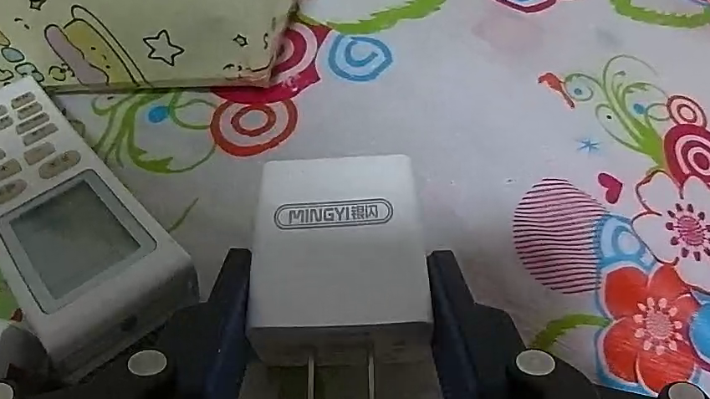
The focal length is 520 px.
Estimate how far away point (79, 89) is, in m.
0.19
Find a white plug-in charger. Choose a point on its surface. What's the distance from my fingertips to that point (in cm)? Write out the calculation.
Where the fingertips would meet: pixel (344, 276), depth ≈ 12.9 cm
White plug-in charger: pixel (341, 292), depth ≈ 10.3 cm
Ahead = object depth − fingertip depth = 10.3 − 12.9 = -2.6 cm
Right of the fingertips ≈ -0.1 cm
Down from the fingertips ≈ -0.4 cm
Straight-line distance = √(ahead² + right² + down²) = √((-2.6)² + (-0.1)² + (-0.4)²) = 2.6 cm
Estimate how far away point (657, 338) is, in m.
0.11
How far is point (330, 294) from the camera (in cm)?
10.3
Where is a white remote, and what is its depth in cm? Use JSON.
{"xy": [90, 265], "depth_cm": 11.6}
